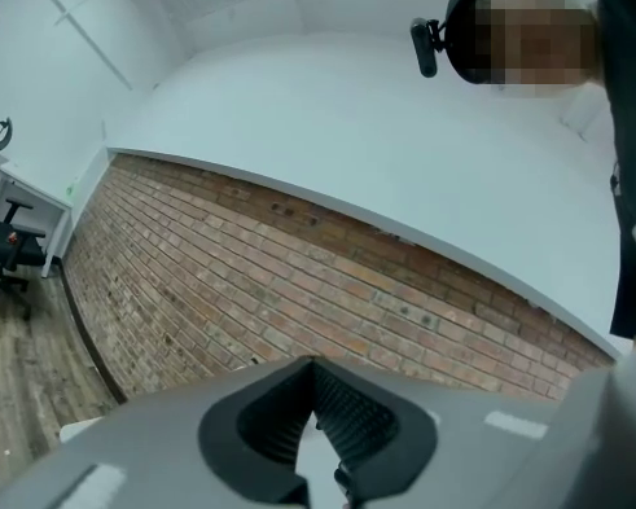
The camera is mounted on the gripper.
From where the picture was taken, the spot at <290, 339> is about 64 cm away.
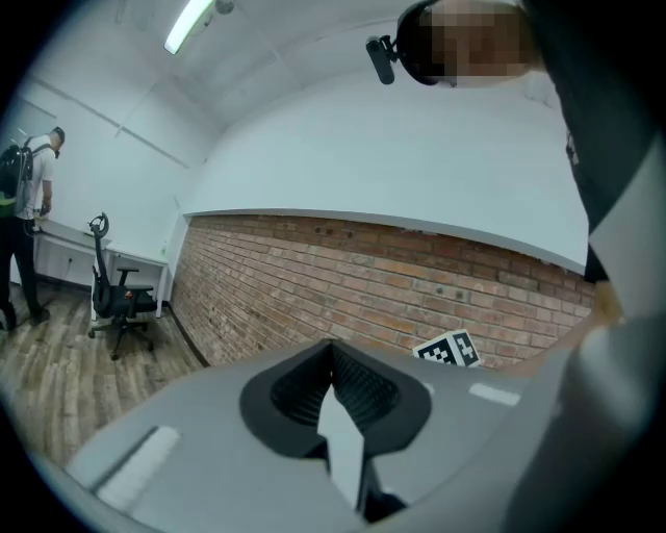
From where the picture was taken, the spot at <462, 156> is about 47 cm away.
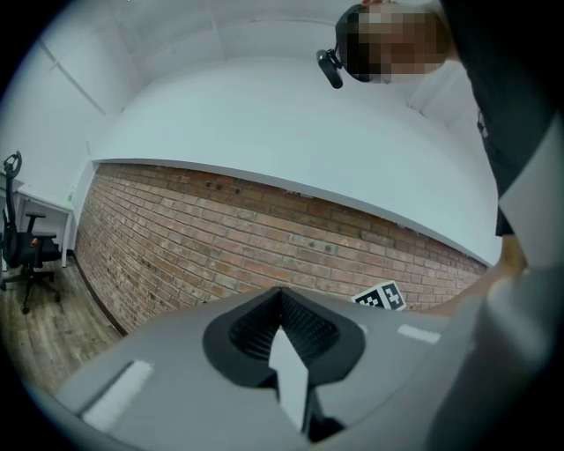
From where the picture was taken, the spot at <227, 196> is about 67 cm away.
